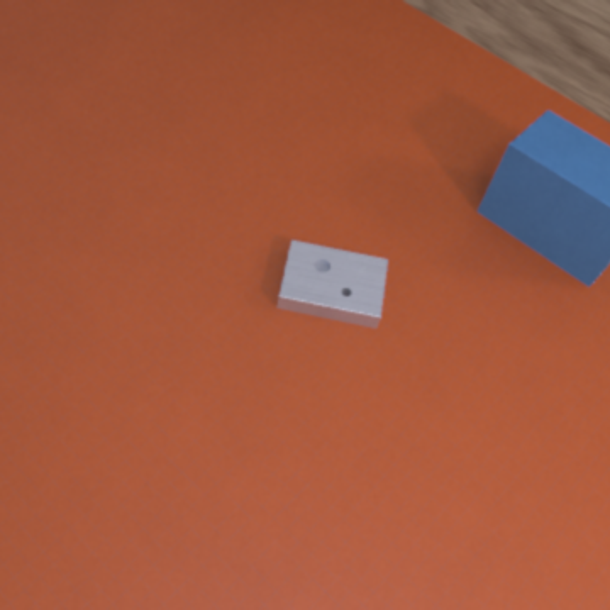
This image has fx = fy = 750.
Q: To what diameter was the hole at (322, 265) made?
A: 0.01 meters
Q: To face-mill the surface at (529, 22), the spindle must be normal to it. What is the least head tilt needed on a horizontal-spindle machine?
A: 0°
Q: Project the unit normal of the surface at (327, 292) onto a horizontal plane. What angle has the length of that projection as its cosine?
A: 90°
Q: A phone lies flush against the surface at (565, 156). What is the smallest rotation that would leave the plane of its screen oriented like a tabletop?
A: 0°
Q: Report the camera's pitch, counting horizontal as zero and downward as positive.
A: 55°
